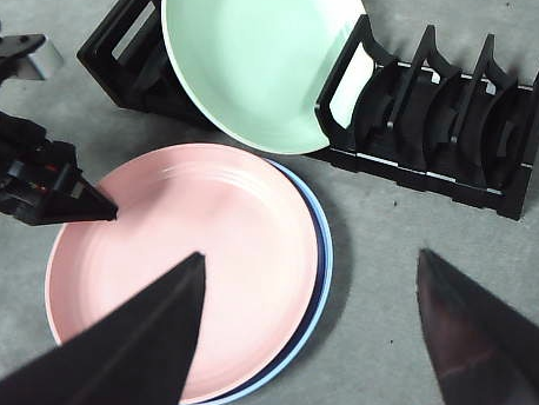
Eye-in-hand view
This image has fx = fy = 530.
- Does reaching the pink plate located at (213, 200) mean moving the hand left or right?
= left
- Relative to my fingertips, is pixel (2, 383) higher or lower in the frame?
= Lower
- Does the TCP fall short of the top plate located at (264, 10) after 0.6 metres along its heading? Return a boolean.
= False
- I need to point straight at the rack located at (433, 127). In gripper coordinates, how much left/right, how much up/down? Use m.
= right by 0.105; down by 0.078
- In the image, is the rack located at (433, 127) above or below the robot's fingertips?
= Above
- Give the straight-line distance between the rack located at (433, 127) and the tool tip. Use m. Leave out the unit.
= 0.339
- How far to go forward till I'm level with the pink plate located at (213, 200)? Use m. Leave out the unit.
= 0.303
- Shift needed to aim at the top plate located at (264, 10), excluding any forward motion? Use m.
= left by 0.038; up by 0.011
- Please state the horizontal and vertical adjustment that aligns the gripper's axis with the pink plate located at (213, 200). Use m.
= left by 0.082; down by 0.141
